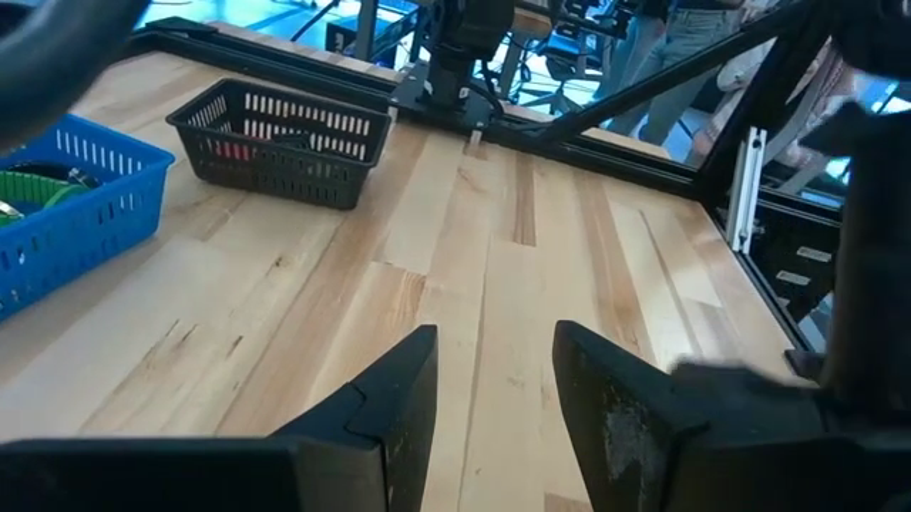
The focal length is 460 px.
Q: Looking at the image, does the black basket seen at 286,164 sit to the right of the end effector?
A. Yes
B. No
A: B. No
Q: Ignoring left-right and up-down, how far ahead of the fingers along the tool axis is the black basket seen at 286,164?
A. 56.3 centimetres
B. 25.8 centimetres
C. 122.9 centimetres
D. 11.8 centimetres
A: B. 25.8 centimetres
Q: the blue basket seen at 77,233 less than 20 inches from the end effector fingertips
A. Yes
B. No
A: A. Yes
